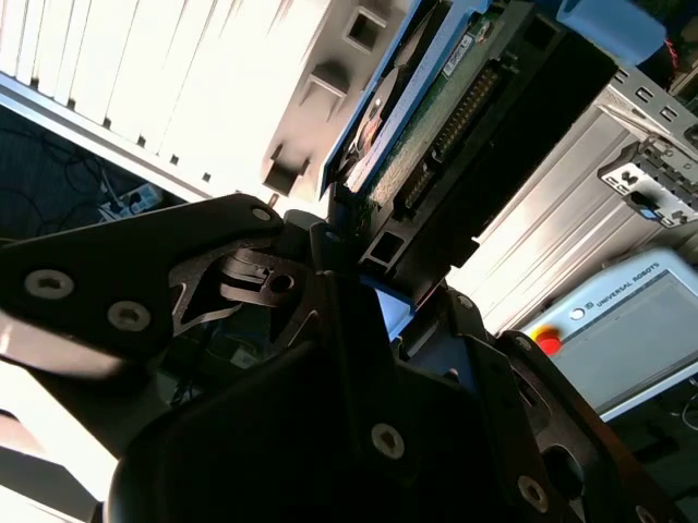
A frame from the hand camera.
> Can you tell me which is farther away, the surface at (582, 68) or the surface at (503, 229)?
surface at (503, 229)
> Calculate the distance from the surface at (454, 250) to the surface at (33, 108). (Unit: inches) Number only.
21.2
> Are the camera and the surface at (454, 250) more than 2in apart? Return a boolean.
True
> What is the depth value of the surface at (80, 96)? (Unit: inches) Number only.
18.1
> How far away from the viewer does the surface at (33, 108) sit? (Unit: inches) Number only.
18.3
> Find the depth of the surface at (208, 173). (Unit: inches) Number only.
19.8
> Estimate how far from the lens the surface at (284, 255) is. (Unit: inches) Number only.
4.4
